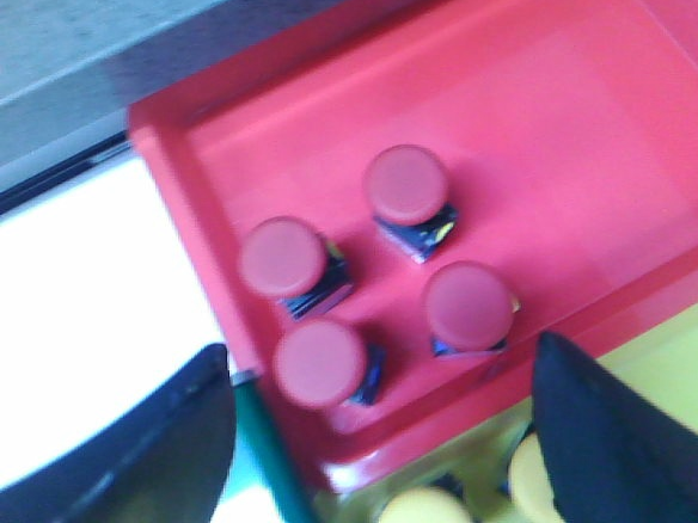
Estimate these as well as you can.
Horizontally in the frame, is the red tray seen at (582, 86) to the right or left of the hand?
right
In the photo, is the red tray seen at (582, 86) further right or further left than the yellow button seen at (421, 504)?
right
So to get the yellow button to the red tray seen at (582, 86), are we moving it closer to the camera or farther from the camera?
farther
